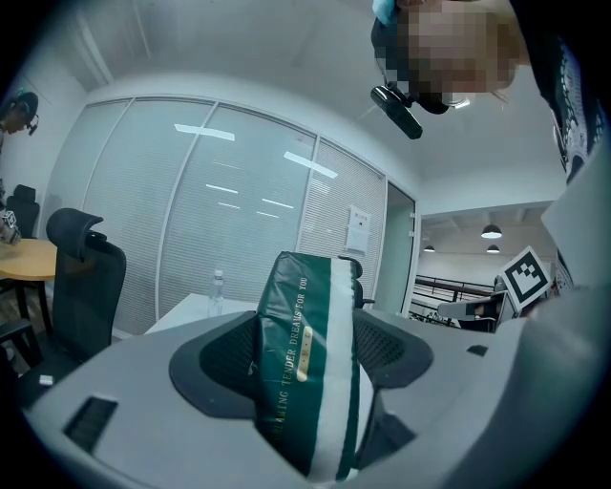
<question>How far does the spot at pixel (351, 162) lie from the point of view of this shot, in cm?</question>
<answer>Depth: 153.6 centimeters.</answer>
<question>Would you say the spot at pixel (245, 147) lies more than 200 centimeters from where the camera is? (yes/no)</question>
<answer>no</answer>
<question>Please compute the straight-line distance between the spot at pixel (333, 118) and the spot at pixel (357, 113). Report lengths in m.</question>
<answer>About 0.512 meters.</answer>
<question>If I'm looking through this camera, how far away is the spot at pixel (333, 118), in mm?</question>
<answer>1471 millimeters from the camera.</answer>
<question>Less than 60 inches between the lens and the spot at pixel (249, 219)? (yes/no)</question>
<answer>yes</answer>
